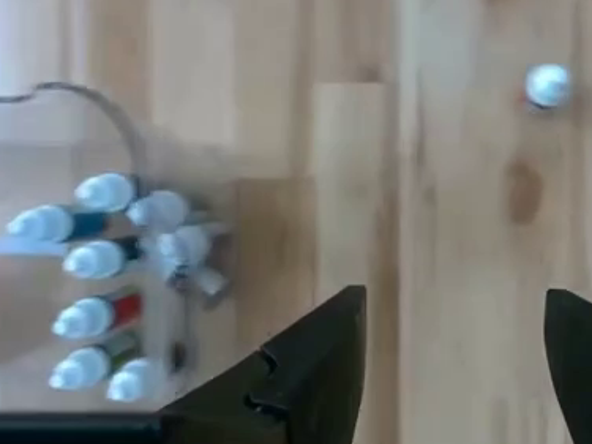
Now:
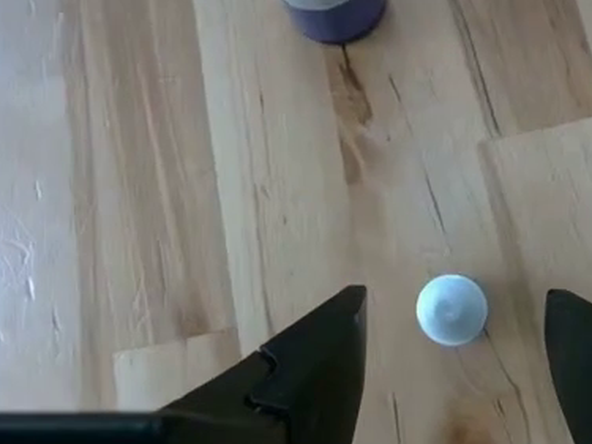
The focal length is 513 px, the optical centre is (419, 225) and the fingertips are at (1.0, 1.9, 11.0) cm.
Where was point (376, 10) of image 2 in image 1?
out of view
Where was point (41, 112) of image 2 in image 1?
out of view
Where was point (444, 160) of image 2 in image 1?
[550, 1]
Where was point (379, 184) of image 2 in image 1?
[508, 11]
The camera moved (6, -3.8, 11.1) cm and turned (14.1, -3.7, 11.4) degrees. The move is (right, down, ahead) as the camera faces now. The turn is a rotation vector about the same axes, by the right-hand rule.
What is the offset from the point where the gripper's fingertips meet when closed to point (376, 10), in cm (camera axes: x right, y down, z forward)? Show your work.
In image 1: out of view, so can't triangulate
Depth by eye ≈ 17.1 cm
Right of the camera = (x - centre x) * depth / focal length = (376 - 419) * 17.1 / 513 = -1.4 cm
Down from the camera = (y - centre y) * depth / focal length = (10 - 225) * 17.1 / 513 = -7.2 cm
Offset = (right, down, depth) - fingertips = (-1.4, -7.2, 17.1) - (1.0, 1.9, 11.0) = (-2.4, -9.1, 6.1) cm
Would the fingertips close on that exact spot? no
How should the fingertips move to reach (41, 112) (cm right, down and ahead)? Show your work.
In image 1: out of view, so can't triangulate
Depth by eye ≈ 18.6 cm
Right of the camera ≈ -13.9 cm
Down from the camera ≈ -4.1 cm
Offset = (right, down, depth) - fingertips = (-13.9, -4.1, 18.6) - (1.0, 1.9, 11.0) = (-14.9, -6.0, 7.6) cm
Would the fingertips close on that exact spot? no
